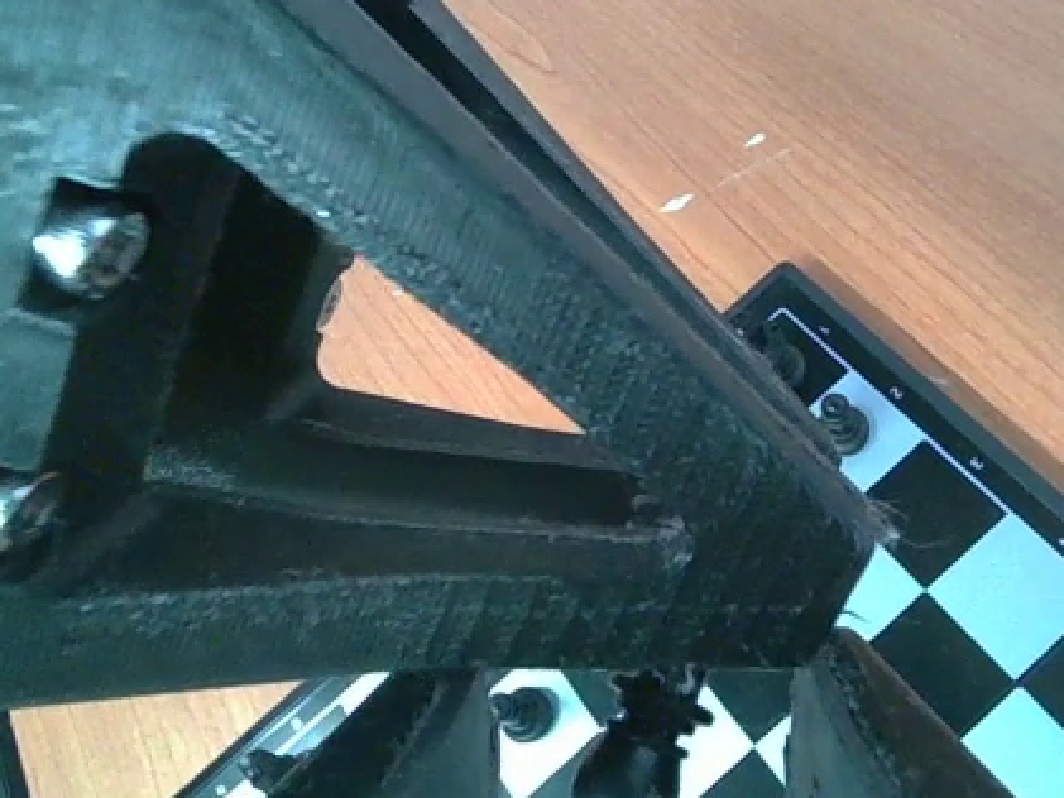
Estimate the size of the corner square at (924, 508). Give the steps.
True size ≈ 3.0 cm
Opposite edges: (889, 473), (966, 550)
Size in the image = √((966 − 889)² + (550 − 473)²) = 109 px
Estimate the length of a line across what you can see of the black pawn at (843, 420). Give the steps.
True size ≈ 1.9 cm
Opposite edges: (830, 394), (860, 450)
Size in the image = √((860 − 830)² + (450 − 394)²) = 64 px
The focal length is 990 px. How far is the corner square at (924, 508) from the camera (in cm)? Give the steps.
Depth = focal length × true size / size in the image = 990 × 3.0 / 109 = 27.2 cm
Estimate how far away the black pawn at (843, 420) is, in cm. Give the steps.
Depth = focal length × true size / size in the image = 990 × 1.9 / 64 = 29.4 cm
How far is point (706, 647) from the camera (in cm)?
7.9
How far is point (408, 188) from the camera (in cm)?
6.3
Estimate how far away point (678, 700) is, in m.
0.09
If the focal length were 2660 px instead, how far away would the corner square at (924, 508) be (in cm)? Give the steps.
Depth = focal length × true size / size in the image = 2660 × 3.0 / 109 = 73.2 cm
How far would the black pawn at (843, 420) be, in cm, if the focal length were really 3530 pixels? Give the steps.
Depth = focal length × true size / size in the image = 3530 × 1.9 / 64 = 104.8 cm
